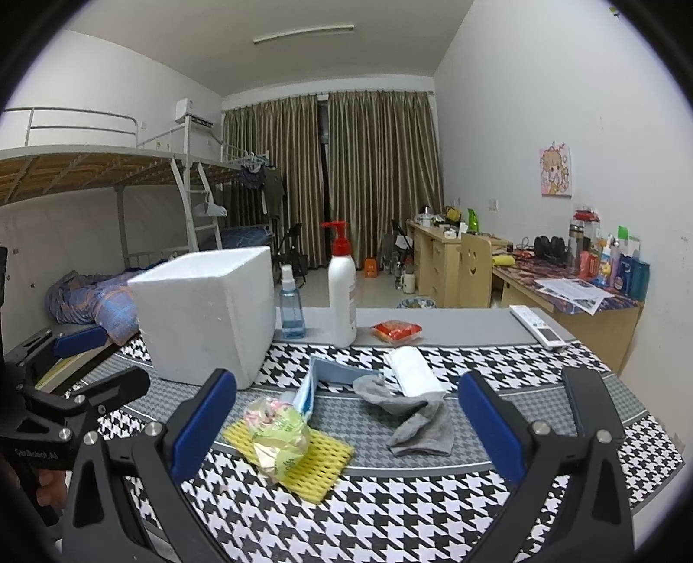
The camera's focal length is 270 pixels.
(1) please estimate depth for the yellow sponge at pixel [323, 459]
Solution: 8.2 inches.
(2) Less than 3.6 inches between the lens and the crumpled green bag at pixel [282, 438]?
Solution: Nope.
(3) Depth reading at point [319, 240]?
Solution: 152.9 inches.
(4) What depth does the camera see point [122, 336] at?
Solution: 39.8 inches.
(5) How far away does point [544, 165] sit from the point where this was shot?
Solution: 44.3 inches.
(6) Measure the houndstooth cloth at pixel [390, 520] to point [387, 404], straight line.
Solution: 4.6 inches.
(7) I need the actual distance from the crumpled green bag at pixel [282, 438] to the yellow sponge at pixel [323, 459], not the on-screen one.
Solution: 1.9 inches.
